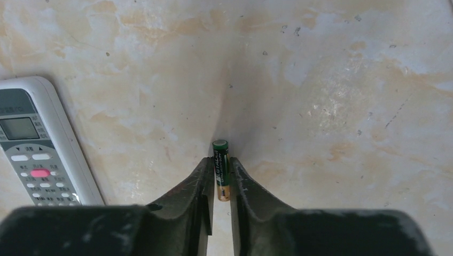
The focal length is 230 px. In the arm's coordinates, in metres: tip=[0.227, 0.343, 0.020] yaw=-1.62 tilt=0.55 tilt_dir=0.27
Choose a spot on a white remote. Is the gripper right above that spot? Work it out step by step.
White remote: pixel (38, 141)
Going straight down, the gripper lands at: (220, 161)
Offset right in the image: about -0.123 m
Offset up in the image: about 0.008 m
Image right, in the arm's axes = (cos(yaw), sin(yaw)) = (cos(-1.62), sin(-1.62)) = (-0.049, -0.999)
Image up, in the arm's axes = (-sin(yaw), cos(yaw)) = (0.999, -0.049)
Move = offset right * image right + offset up * image up = -0.123 * (-0.049, -0.999) + 0.008 * (0.999, -0.049) = (0.014, 0.122) m
Target = tip + move = (0.227, 0.343) + (0.014, 0.122) = (0.241, 0.465) m
Distance to move = sqrt(0.014^2 + 0.122^2) = 0.123 m
Lined up (within 0.02 m)? 0.123 >= 0.02, so no
